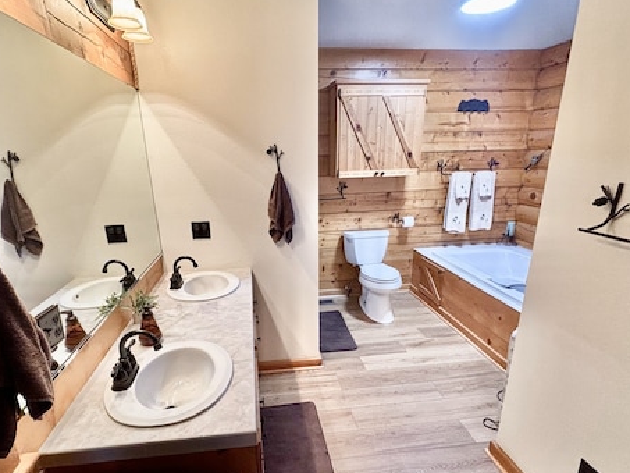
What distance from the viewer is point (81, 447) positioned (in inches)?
32.8

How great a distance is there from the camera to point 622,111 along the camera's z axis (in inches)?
46.1

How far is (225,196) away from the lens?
7.10 ft

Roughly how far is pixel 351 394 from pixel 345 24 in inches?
103

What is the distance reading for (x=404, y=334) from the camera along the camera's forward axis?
300cm

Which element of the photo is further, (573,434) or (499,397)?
(499,397)

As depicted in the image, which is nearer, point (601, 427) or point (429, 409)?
point (601, 427)

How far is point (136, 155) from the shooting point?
1918mm

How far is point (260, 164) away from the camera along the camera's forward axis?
215cm

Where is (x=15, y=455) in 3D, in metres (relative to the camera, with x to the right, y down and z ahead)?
(-0.74, 0.54, 0.75)

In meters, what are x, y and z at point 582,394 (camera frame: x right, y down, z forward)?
(0.98, 0.59, 1.29)

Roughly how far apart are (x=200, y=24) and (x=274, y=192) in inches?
38.1

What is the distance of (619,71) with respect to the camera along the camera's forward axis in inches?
46.6

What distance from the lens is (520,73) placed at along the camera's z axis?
11.9ft

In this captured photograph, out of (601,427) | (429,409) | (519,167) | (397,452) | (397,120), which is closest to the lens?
(601,427)

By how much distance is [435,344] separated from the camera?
284 centimetres

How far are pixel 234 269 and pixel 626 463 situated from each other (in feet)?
6.59

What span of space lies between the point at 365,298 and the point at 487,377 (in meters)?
1.23

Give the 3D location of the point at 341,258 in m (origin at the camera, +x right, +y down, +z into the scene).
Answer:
(0.26, 0.25, 3.65)

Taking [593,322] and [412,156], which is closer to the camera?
[593,322]

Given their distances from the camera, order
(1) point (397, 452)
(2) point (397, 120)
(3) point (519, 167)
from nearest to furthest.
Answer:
(1) point (397, 452), (2) point (397, 120), (3) point (519, 167)

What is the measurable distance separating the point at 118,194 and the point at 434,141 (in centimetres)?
297

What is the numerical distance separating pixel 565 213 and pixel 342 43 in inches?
97.1
